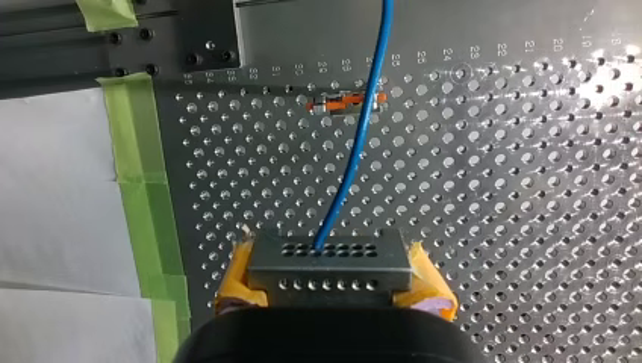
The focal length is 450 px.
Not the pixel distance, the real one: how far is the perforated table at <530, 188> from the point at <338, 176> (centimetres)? 15.8 centimetres
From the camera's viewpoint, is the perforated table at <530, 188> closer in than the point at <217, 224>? Yes.
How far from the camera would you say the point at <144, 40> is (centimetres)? Roughly 39.8 centimetres.
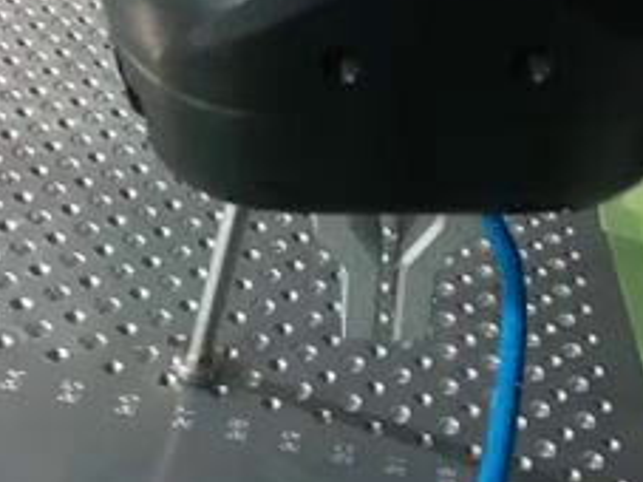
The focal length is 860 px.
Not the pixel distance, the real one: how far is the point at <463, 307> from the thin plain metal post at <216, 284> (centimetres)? 14.1 centimetres
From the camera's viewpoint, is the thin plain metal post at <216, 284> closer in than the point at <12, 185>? Yes.
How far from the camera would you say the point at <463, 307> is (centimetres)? Roughly 39.1 centimetres.
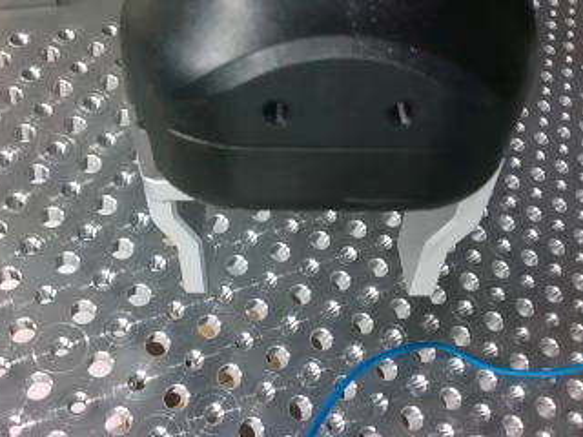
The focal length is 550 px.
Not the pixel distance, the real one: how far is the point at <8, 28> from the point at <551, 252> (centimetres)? 27.0 centimetres
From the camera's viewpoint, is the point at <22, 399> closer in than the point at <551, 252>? Yes.
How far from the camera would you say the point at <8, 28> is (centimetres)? Roughly 24.2 centimetres.
